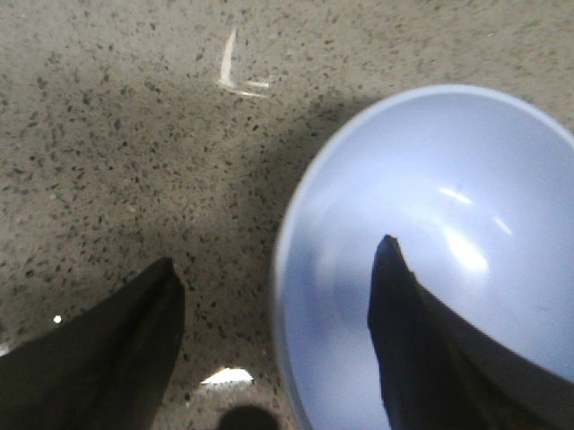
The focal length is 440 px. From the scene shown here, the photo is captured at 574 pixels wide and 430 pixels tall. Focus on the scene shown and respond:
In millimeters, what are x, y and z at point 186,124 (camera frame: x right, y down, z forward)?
(-37, -27, 165)

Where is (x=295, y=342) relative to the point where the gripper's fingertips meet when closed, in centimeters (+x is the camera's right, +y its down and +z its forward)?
(0.3, 1.4, 2.5)

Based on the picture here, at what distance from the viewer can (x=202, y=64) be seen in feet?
0.556

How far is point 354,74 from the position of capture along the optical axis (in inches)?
7.43

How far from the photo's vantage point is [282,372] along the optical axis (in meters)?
0.115

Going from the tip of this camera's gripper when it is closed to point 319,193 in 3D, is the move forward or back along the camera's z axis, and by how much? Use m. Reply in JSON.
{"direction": "forward", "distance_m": 0.020}

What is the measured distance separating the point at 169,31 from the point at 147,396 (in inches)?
5.25

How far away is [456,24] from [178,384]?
19.4 cm

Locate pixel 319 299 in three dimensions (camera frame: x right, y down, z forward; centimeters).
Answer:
(1.2, 3.7, 15.8)

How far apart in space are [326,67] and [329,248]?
0.077 meters

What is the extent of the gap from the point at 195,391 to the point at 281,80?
0.396 feet

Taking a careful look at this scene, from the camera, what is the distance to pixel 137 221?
155mm

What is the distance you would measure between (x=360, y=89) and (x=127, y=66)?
0.093 meters

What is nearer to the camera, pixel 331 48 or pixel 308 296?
pixel 308 296

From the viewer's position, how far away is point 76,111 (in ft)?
0.505

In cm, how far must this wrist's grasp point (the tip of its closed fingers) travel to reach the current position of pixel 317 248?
4.4

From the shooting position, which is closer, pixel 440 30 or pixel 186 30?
pixel 186 30

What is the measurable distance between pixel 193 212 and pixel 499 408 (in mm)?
123

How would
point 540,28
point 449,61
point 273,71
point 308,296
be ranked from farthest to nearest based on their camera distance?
point 540,28, point 449,61, point 273,71, point 308,296

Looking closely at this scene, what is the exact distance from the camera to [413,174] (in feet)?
0.538

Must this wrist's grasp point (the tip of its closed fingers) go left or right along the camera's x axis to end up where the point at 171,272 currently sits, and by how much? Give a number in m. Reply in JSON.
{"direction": "left", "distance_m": 0.026}

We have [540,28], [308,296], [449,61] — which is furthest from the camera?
[540,28]

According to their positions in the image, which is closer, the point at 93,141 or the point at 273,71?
the point at 93,141

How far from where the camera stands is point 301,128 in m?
0.178

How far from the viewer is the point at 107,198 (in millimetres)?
153

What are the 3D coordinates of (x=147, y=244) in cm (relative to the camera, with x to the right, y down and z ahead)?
(-4.9, 1.6, 15.5)

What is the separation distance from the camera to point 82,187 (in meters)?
0.151
